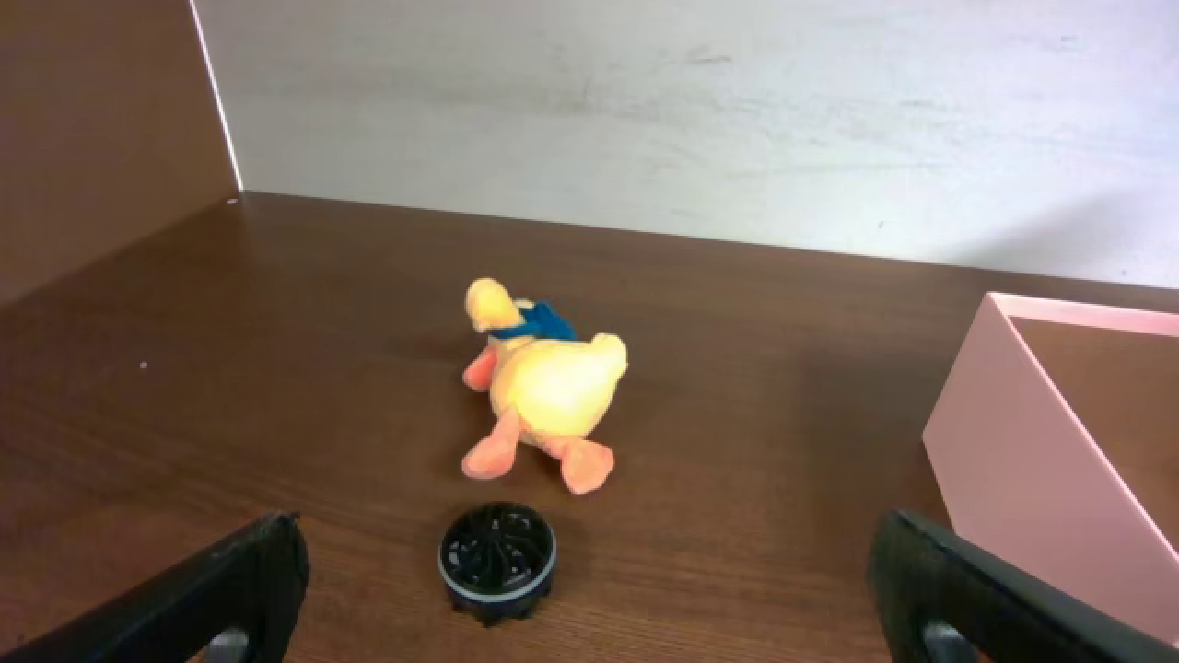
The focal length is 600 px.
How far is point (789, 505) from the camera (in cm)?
32.1
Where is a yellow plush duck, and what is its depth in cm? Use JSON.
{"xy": [546, 374], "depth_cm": 32.3}
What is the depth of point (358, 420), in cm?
36.6
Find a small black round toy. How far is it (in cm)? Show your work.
Position in the image: (498, 553)
Edges: (497, 503), (497, 621)
Apparent span = 621 − 503 = 118 px
True span ≈ 5.0 cm
Depth = focal length × true span ÷ apparent span = 600 × 5.0 ÷ 118 = 25.4 cm
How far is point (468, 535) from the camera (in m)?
0.27
